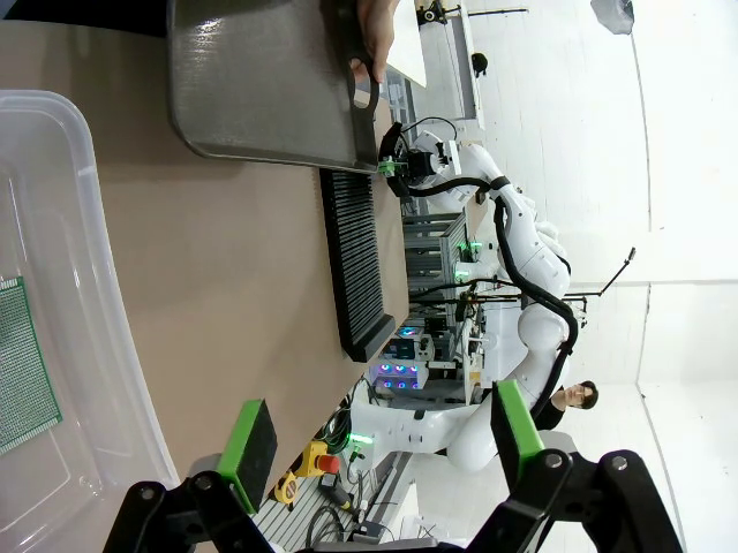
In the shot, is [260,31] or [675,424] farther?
[675,424]

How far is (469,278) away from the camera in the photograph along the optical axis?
272.7 centimetres

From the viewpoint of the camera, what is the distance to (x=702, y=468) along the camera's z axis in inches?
108.87

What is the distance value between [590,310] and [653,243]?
1.046m

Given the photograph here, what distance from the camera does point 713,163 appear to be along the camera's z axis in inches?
126.95

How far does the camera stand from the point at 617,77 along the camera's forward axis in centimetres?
340.8

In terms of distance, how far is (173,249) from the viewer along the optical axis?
39.9 centimetres

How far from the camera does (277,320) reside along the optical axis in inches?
22.74

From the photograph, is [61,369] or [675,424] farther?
[675,424]

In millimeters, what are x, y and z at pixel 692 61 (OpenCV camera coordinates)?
(3400, -2328, 2981)

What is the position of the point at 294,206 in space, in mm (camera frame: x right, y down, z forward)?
(-113, -116, 623)

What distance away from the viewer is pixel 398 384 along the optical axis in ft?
10.094

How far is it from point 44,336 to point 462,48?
385.0 cm

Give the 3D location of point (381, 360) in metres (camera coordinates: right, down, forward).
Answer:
(0.089, 0.584, 3.123)

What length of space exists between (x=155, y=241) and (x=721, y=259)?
16.882 feet

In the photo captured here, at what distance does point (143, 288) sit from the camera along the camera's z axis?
36.1 centimetres

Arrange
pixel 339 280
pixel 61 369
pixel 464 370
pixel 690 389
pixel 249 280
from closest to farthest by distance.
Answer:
pixel 61 369
pixel 249 280
pixel 339 280
pixel 464 370
pixel 690 389

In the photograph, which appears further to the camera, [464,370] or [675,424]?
[675,424]

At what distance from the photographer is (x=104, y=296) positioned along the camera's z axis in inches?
8.94

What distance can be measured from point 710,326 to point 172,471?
17.644ft

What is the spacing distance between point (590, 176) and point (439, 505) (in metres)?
3.538

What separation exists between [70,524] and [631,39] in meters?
4.999

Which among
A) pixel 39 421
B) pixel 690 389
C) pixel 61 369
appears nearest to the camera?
pixel 39 421
